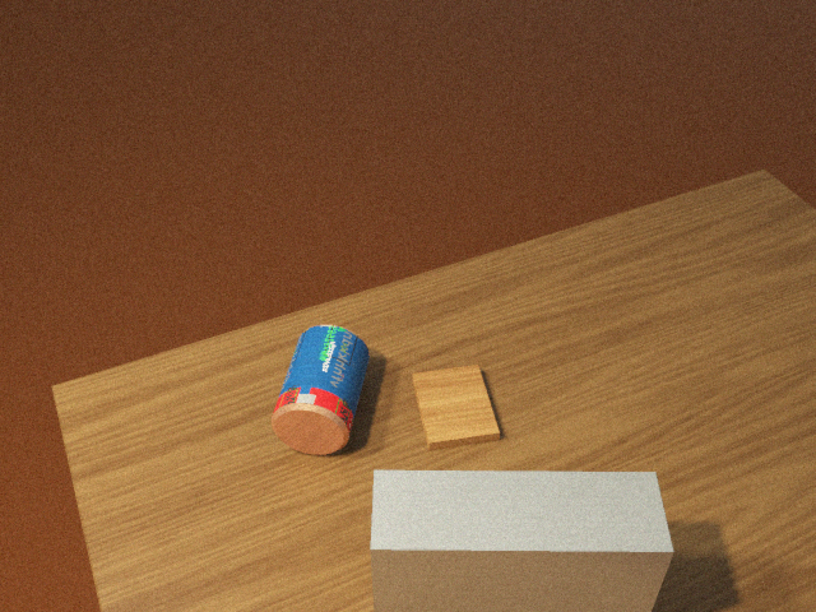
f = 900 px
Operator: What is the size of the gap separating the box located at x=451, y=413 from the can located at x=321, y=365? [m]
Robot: Approx. 0.047 meters
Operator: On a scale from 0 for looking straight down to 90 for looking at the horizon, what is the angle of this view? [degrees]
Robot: Approx. 46°
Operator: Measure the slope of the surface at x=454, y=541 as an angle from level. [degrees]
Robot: Approx. 0°
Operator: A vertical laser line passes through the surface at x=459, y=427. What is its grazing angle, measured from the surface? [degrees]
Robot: Approx. 90°
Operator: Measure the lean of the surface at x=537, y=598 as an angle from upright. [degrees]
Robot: Approx. 0°
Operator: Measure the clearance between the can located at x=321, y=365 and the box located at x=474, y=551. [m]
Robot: Approx. 0.109 meters
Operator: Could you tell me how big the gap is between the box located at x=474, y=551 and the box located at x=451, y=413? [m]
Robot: Approx. 0.116 meters
